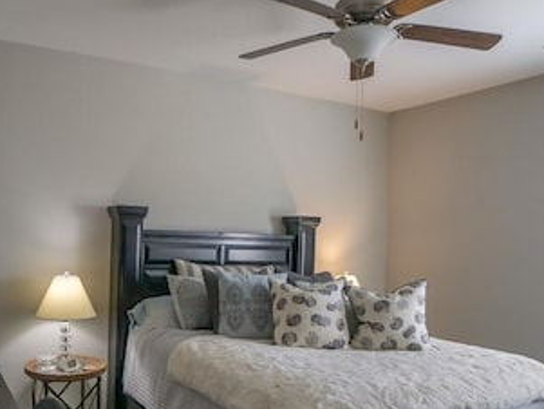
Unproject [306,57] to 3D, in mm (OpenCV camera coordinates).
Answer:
(205, -989, 3686)

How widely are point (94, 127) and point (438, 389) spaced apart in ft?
8.80

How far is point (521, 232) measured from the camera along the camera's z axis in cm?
415

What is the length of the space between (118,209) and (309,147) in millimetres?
1955

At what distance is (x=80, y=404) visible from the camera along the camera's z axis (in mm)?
3194

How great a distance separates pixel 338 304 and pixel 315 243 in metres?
1.49

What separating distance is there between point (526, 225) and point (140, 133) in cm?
292

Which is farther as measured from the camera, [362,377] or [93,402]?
[93,402]

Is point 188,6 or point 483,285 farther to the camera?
point 483,285

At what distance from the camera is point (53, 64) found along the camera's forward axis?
338 centimetres

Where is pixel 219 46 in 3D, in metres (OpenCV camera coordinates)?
(-0.36, -1.01, 3.42)

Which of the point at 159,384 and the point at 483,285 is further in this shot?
the point at 483,285

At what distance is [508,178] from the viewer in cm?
425

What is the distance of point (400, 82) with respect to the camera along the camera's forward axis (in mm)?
4307

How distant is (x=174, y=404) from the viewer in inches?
102

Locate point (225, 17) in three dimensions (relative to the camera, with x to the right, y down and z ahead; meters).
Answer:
(-0.28, -1.04, 2.99)

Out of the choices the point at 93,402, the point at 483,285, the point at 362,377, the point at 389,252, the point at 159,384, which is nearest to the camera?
the point at 362,377

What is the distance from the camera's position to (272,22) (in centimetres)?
308

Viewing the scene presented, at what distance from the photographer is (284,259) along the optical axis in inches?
169

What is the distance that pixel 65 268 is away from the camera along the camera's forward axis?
10.9ft

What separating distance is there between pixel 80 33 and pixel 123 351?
6.76ft

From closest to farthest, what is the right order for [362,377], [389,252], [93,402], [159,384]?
[362,377]
[159,384]
[93,402]
[389,252]

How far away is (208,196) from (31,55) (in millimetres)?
1608
